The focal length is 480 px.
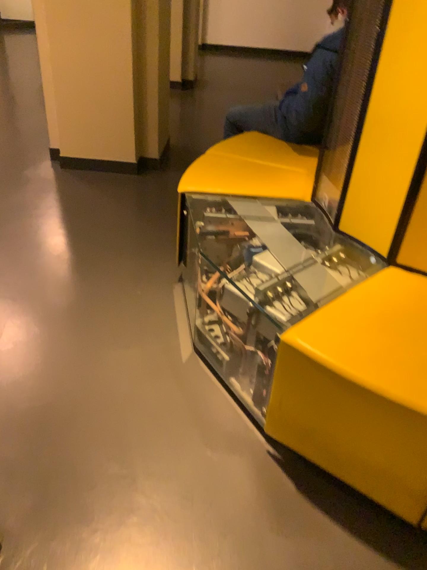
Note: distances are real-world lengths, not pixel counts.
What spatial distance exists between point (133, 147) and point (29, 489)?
8.08ft

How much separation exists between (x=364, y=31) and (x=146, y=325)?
4.65 ft

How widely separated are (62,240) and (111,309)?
27.8 inches

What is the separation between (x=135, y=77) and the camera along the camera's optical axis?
10.1 ft

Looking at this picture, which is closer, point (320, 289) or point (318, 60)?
point (320, 289)

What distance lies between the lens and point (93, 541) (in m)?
1.31

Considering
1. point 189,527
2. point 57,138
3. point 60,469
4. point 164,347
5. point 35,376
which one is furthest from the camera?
point 57,138

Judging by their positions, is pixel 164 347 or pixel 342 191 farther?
pixel 164 347

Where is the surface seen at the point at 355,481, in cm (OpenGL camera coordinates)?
(41, -58, -136)

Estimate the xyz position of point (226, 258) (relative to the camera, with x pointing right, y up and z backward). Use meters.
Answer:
(0.06, 0.08, -1.85)

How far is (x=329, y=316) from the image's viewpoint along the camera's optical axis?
141cm

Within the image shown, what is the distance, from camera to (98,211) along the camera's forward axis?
295 centimetres

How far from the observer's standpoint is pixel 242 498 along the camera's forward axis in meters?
1.45

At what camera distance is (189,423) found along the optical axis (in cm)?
167

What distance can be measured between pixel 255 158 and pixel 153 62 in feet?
3.79

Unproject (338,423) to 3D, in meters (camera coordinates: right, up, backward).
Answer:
(0.34, -0.40, -1.31)

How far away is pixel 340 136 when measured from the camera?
1.85 meters

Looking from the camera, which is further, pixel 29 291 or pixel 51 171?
pixel 51 171

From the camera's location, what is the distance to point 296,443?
1460 millimetres

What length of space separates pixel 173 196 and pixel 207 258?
1406mm

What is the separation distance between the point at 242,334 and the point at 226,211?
0.62 m

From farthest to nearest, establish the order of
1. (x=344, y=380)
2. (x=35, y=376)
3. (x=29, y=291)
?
(x=29, y=291), (x=35, y=376), (x=344, y=380)

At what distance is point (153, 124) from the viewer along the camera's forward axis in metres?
3.31
